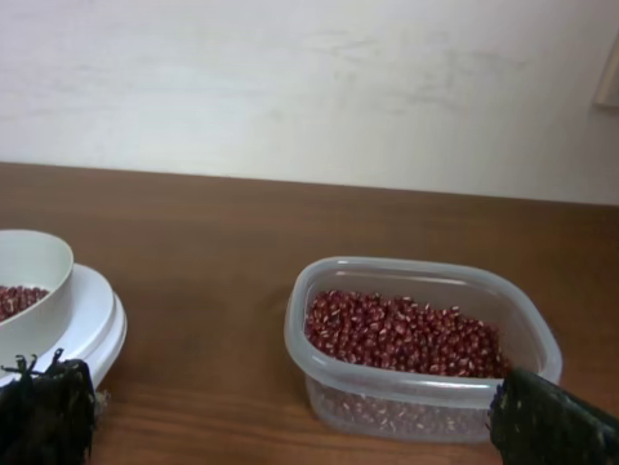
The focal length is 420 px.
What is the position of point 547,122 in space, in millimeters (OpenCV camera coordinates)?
(318, -148, 564)

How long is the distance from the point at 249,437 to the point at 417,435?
0.348ft

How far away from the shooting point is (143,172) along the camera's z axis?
628mm

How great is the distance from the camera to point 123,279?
40.1cm

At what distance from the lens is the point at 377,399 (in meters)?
0.238

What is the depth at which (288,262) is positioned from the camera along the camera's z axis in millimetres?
442

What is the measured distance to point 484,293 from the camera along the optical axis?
0.999 ft

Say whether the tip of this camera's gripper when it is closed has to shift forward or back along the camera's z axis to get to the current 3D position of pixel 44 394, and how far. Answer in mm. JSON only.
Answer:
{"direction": "back", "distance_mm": 19}

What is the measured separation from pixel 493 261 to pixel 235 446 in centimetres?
34.0

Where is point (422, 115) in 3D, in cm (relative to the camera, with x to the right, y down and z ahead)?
(15.3, -15.8, 57.1)

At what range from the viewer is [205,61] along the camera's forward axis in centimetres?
55.2

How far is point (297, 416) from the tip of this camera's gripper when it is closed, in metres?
0.207

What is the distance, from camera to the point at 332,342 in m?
0.272

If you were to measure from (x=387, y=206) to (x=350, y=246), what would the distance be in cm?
12.6

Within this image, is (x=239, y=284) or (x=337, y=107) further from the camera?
(x=337, y=107)

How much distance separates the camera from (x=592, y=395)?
1.023ft

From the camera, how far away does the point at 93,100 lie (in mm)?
585

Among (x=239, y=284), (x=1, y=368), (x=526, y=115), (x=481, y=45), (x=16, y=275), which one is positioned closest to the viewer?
(x=1, y=368)

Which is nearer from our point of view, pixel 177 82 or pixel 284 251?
pixel 284 251

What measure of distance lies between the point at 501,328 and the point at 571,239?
0.974 ft

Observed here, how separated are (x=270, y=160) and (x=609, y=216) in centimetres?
48.1

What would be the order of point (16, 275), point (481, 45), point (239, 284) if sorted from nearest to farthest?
point (16, 275) → point (239, 284) → point (481, 45)

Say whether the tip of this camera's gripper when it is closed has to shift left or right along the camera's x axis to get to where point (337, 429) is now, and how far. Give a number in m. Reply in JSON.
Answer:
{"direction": "right", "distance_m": 0.020}

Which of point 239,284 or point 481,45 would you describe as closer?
point 239,284

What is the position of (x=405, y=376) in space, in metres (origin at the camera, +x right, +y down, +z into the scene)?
(0.051, 0.076, 0.223)

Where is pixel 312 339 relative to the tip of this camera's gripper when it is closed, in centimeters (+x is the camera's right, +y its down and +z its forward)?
(0.4, 3.4, 17.6)

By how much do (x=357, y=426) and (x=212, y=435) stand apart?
0.306 ft
